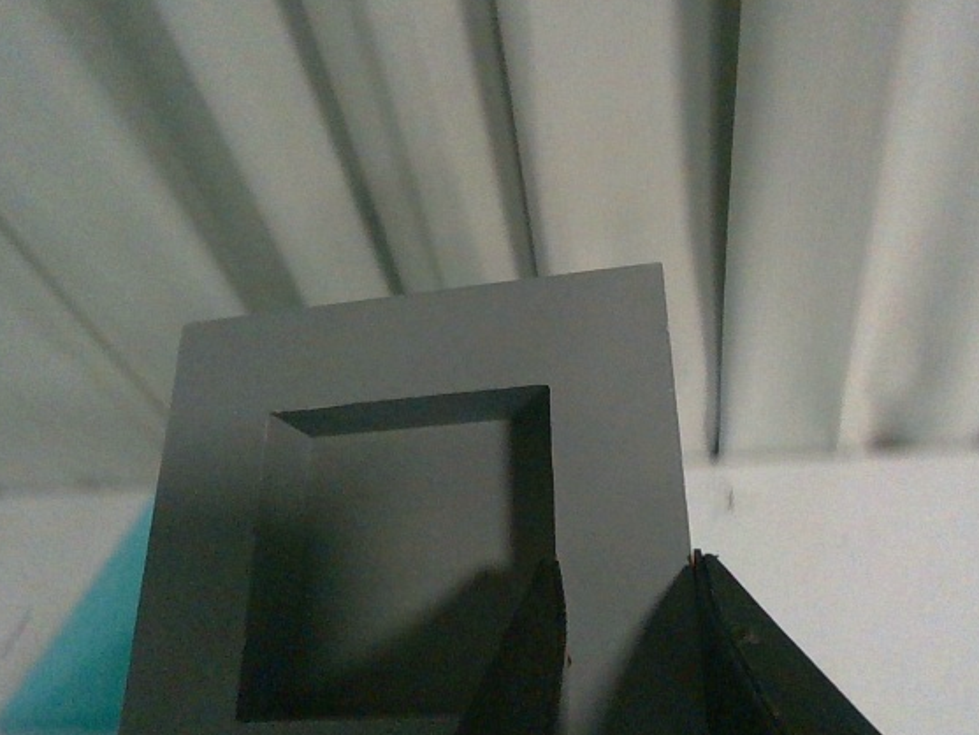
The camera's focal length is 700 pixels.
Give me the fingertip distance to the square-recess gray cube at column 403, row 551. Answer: 3.3 cm
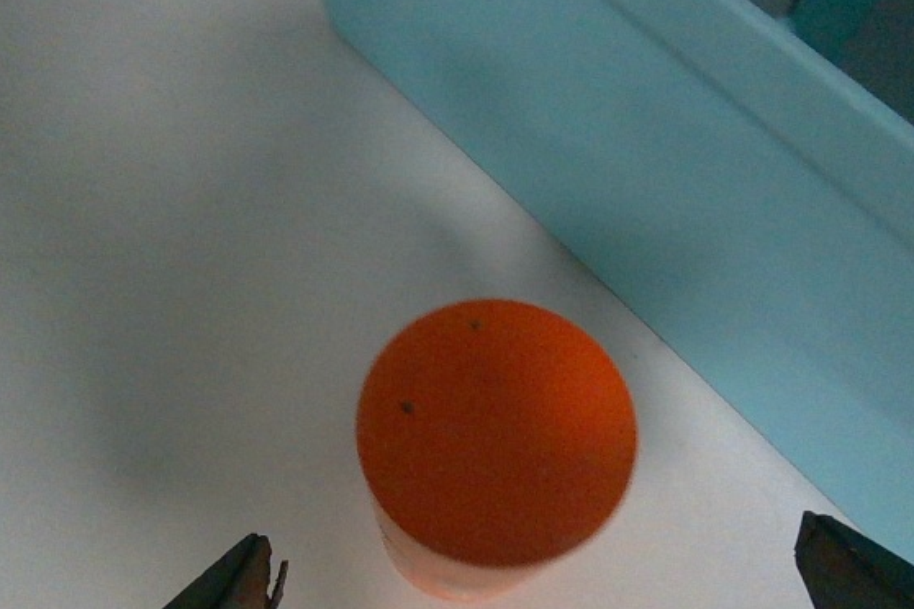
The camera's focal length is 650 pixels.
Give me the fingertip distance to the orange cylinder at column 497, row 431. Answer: 1.7 cm
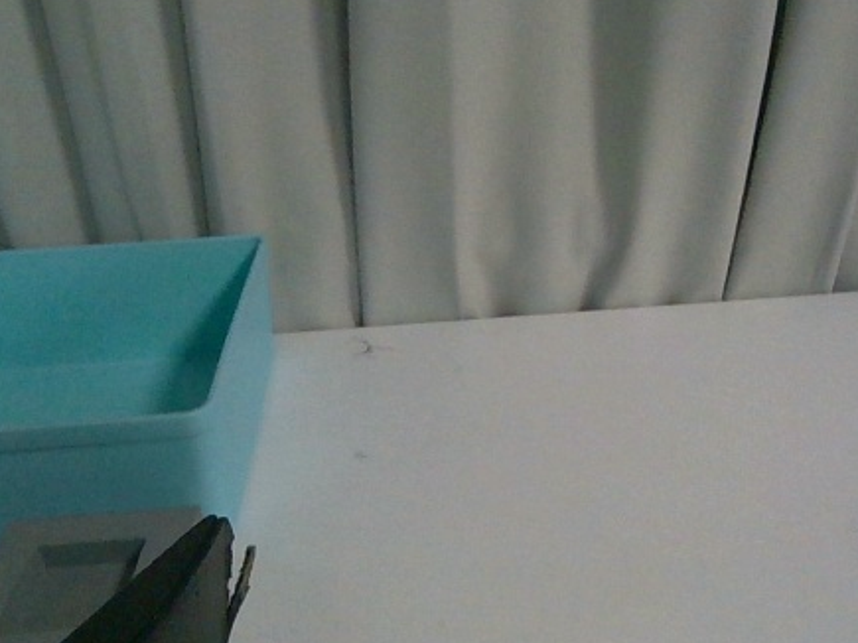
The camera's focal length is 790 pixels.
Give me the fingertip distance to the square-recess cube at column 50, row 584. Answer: 33.5 cm
